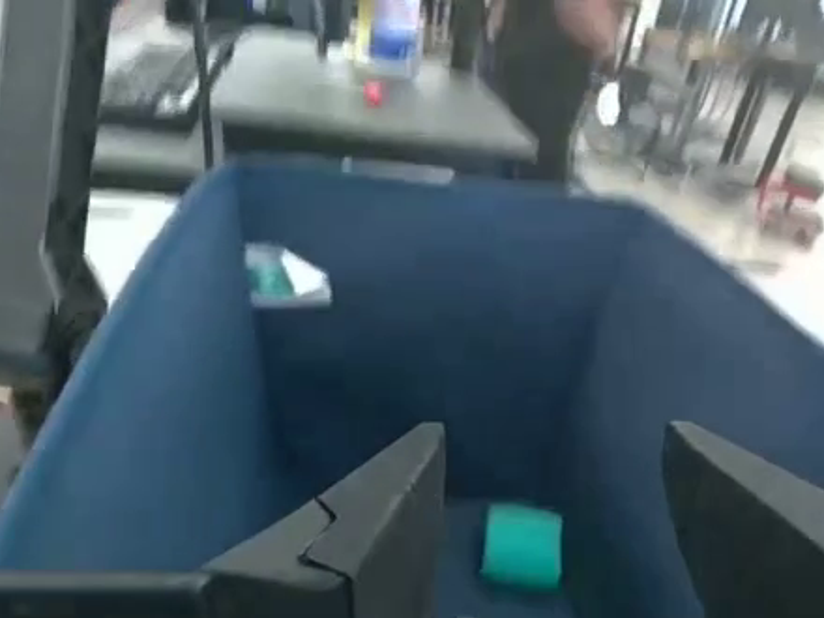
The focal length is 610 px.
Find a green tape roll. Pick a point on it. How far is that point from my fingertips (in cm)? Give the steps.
Where the fingertips would meet: at (555, 446), depth ≈ 10.9 cm
Green tape roll: at (521, 549), depth ≈ 40.8 cm
Ahead = object depth - fingertip depth = 40.8 - 10.9 = 29.9 cm
Right of the fingertips ≈ 0.6 cm
Down from the fingertips ≈ 12.0 cm
Distance = √(ahead² + right² + down²) = √(29.9² + 0.6² + 12.0²) = 32.2 cm
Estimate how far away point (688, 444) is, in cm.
9.4
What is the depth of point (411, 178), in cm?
33.6
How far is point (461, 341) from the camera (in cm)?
38.9
